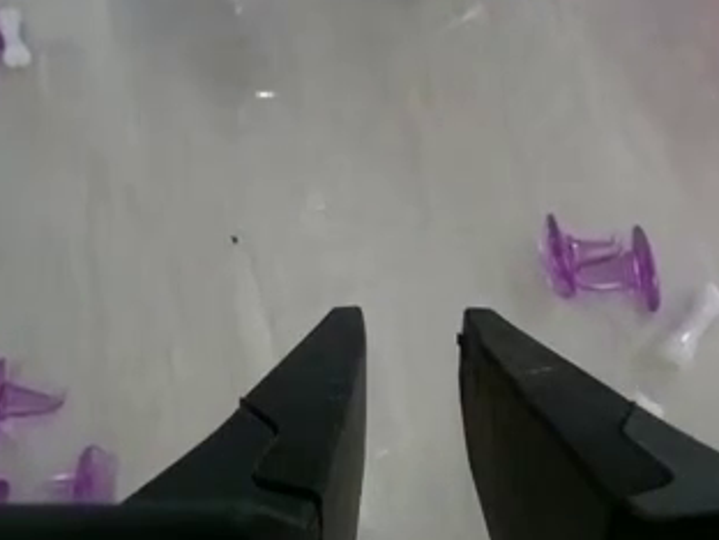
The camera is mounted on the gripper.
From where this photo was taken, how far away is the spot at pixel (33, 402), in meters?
0.222
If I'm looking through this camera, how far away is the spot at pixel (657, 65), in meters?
0.230
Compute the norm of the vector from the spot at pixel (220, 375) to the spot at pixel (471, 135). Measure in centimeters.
10.4
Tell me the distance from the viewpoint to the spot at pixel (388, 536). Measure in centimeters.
19.8
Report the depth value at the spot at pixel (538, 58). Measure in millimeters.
236
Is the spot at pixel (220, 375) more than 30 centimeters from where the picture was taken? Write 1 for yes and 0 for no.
0
